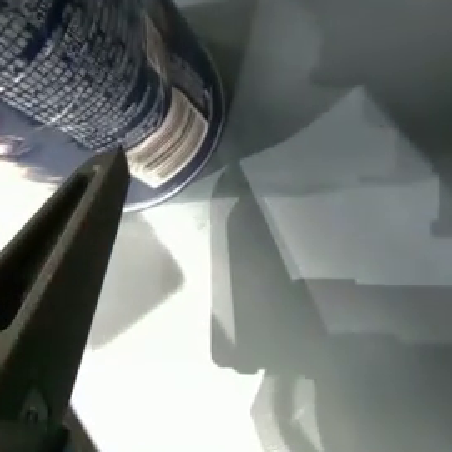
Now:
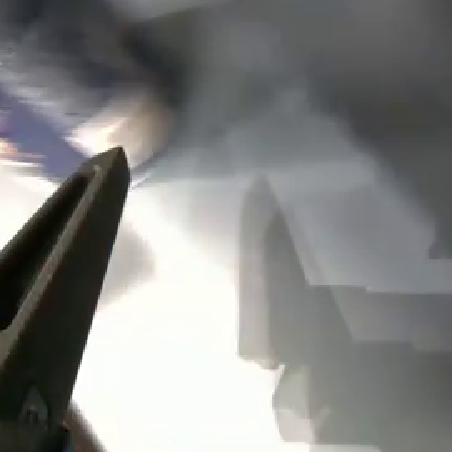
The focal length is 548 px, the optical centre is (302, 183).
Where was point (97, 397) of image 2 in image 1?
[110, 423]
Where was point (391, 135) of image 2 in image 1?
out of view
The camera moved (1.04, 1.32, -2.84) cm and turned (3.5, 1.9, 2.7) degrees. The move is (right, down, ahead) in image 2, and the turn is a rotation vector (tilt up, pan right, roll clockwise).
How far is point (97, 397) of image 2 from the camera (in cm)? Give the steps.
Match in image 1: (110, 423)
Lens distortion: small
Without the rotation = (110, 423) rotated by (-3.5, -1.9, -2.7) degrees = (96, 477)
Shift in y = 477 − 397 = 80 px
Pixels from centre = 477 − 183 = 294 px
Depth = (focal length × move down − pixels from centre × move ahead) ÷ shift = (548 × 1.32 − 294 × (-2.84)) ÷ 80 = (723.36 − (-834.96)) ÷ 80 = 1558.32 ÷ 80 = 19.5 cm
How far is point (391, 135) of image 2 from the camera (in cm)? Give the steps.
Match in image 1: out of view, so can't triangulate
Depth ≈ 21.0 cm
